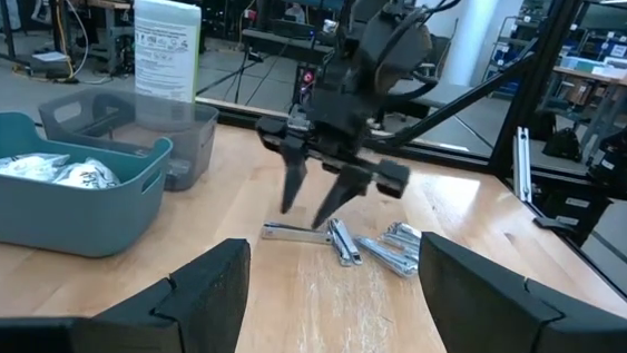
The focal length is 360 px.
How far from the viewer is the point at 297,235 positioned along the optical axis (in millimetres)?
409

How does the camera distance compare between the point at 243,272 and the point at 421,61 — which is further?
the point at 421,61

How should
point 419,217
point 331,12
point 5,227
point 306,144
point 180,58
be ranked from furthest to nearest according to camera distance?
1. point 331,12
2. point 180,58
3. point 419,217
4. point 306,144
5. point 5,227

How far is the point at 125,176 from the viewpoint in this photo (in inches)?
15.90

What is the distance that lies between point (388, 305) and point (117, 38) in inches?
187.58

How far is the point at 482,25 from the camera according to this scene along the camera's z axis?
13.778 ft

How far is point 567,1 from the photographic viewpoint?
0.613 m

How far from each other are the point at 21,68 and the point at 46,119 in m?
4.228

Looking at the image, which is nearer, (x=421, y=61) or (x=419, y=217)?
(x=421, y=61)

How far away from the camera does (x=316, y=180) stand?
21.97 inches

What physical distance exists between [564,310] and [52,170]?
409mm

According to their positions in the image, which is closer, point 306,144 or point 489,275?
point 489,275

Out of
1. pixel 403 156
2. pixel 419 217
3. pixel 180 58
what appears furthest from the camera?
pixel 403 156

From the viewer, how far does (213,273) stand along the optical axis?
75mm

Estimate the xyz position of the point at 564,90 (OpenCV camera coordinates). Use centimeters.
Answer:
(270.4, -92.5, 397.9)

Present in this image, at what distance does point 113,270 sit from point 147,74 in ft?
1.304

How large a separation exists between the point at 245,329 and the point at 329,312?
0.075m

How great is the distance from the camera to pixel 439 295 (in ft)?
0.304

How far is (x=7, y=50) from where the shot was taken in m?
3.740

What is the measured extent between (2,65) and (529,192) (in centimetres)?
498.2

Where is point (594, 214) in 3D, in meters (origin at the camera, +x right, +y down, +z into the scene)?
(0.573, 0.078, 0.751)

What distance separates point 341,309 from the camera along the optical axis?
0.319 meters

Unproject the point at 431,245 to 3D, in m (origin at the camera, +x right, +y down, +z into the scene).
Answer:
(0.032, 0.019, 0.098)
